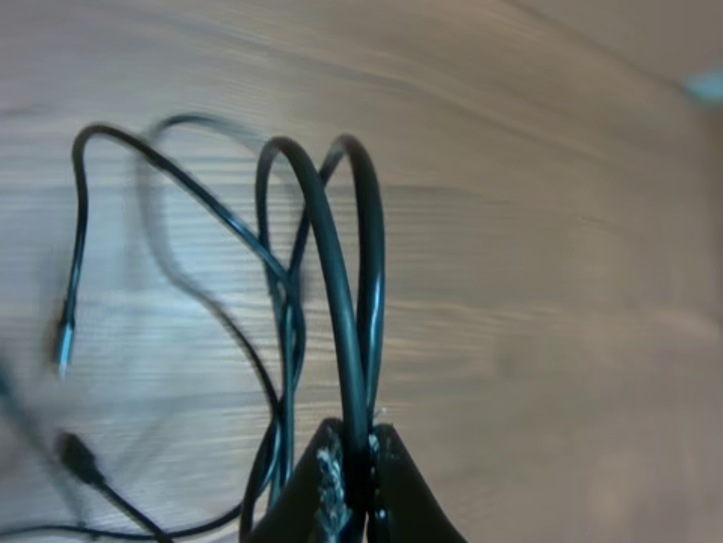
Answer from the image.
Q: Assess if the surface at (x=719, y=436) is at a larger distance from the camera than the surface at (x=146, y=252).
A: Yes
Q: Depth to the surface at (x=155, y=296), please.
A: It's 34.3 cm away.
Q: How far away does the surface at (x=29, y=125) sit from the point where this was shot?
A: Close to 31.4 cm.
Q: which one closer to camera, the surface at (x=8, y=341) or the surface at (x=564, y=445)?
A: The nearer one is the surface at (x=8, y=341).
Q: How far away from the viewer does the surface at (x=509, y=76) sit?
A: Maybe 56.9 cm.
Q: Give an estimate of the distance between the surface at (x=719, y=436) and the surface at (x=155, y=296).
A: 83.8 cm or so.
